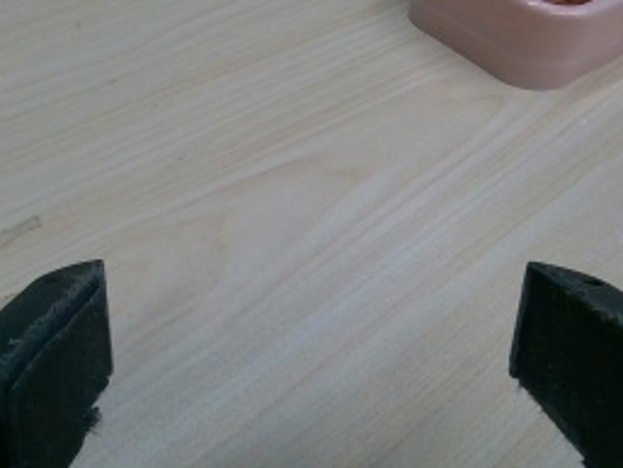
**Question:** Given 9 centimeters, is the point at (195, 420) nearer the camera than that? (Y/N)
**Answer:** N

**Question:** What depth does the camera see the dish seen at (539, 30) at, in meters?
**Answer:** 0.223 meters

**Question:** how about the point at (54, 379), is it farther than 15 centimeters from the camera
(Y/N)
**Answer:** N

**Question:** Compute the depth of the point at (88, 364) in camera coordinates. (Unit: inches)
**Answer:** 3.2 inches

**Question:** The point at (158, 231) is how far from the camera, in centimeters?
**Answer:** 17.9 centimeters

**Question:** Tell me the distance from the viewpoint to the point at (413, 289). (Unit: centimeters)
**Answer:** 17.2 centimeters

